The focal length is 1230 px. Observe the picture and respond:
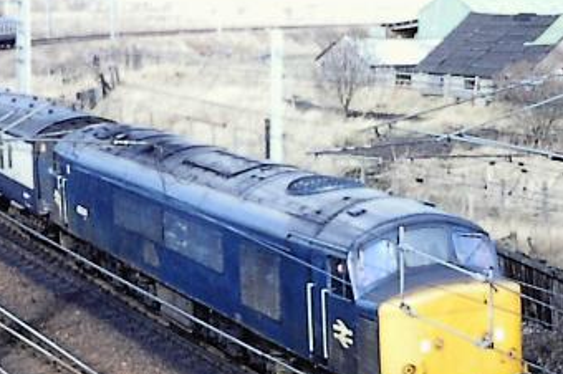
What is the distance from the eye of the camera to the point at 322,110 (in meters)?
49.7

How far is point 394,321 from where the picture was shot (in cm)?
1447

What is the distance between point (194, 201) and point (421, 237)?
4912 mm

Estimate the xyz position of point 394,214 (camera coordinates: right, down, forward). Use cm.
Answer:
(143, 34, 1552)

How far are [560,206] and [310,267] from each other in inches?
576

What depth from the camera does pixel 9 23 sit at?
76.8 meters

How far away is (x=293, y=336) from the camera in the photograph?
53.7ft

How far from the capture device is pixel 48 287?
78.1 feet

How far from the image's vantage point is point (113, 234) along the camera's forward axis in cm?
2236

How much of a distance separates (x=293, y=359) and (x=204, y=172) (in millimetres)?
4044

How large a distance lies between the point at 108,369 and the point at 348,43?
34.0 m

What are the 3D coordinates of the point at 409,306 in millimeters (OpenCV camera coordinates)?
(1511, 1414, 14551)

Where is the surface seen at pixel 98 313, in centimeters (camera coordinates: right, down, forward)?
(-328, 227, 2204)

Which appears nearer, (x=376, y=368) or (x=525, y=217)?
(x=376, y=368)

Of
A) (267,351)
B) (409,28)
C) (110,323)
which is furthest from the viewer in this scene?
(409,28)

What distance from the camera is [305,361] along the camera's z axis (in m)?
16.9

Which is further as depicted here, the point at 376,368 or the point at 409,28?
the point at 409,28

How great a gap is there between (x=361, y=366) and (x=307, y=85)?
1734 inches

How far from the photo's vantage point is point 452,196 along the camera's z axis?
3216 centimetres

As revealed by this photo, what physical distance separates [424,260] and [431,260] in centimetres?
8

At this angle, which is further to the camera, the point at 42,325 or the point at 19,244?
the point at 19,244

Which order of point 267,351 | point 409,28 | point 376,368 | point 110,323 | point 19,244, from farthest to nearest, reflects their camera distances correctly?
point 409,28 > point 19,244 > point 110,323 > point 267,351 > point 376,368

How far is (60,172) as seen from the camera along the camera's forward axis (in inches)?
979
